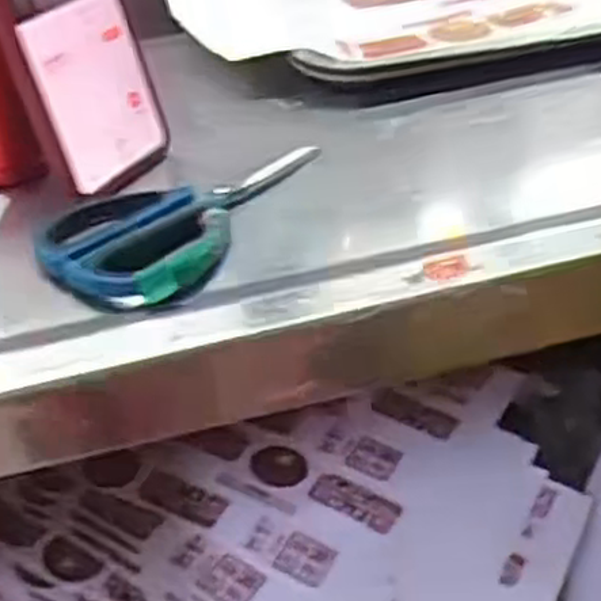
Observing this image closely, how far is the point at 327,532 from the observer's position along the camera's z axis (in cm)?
61.5

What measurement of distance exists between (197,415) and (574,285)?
0.17m

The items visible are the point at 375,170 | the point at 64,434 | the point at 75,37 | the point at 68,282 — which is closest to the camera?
the point at 64,434

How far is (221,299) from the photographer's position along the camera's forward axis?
0.40 metres

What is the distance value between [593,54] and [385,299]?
291 mm

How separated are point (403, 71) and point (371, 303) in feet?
0.75

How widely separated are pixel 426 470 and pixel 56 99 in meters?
0.36

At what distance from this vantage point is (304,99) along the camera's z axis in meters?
0.58

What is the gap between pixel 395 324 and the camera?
39.3 centimetres

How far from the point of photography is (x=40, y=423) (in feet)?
1.22

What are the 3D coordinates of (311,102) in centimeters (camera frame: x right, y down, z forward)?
(0.6, -12.0, 57.7)

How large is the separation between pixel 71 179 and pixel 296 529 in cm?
27.5

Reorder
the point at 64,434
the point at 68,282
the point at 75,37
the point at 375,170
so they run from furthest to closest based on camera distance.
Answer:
1. the point at 375,170
2. the point at 75,37
3. the point at 68,282
4. the point at 64,434

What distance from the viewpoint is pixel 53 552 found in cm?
59.0

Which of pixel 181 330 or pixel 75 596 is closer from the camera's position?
pixel 181 330

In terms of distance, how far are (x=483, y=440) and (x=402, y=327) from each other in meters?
0.33

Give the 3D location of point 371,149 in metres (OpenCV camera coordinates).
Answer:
(0.040, -0.086, 0.549)

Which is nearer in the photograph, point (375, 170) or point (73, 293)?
point (73, 293)

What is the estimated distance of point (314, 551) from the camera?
60.2 centimetres

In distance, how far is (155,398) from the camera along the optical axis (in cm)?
38.1

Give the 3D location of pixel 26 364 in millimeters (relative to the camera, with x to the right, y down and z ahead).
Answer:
(-109, 25, 372)

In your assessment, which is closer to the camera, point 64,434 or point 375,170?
point 64,434

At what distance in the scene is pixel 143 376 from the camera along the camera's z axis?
0.37m
